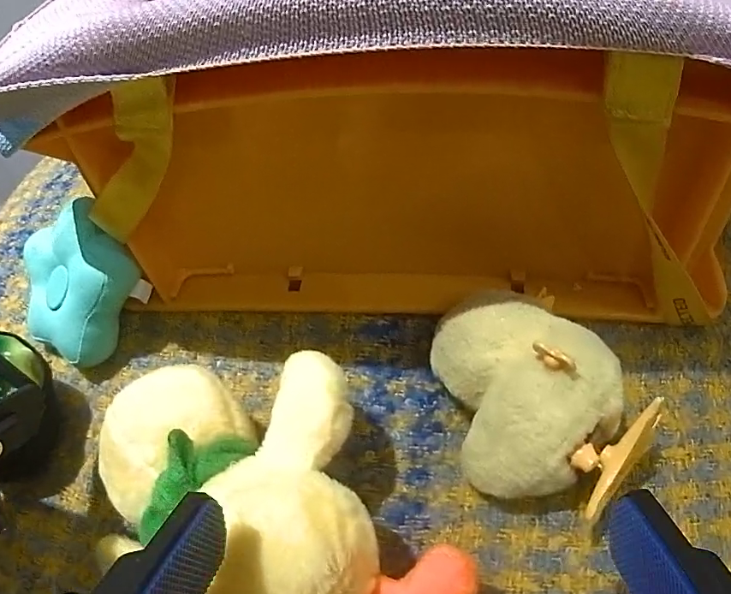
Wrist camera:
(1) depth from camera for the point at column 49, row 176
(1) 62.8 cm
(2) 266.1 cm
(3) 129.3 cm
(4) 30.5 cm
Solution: (4) 30.5 cm
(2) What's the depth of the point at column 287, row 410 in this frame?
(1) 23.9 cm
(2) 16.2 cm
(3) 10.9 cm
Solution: (2) 16.2 cm
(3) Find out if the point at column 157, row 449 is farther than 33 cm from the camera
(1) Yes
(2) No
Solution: (2) No
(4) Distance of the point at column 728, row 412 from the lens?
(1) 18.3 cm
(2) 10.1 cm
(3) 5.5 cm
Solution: (1) 18.3 cm
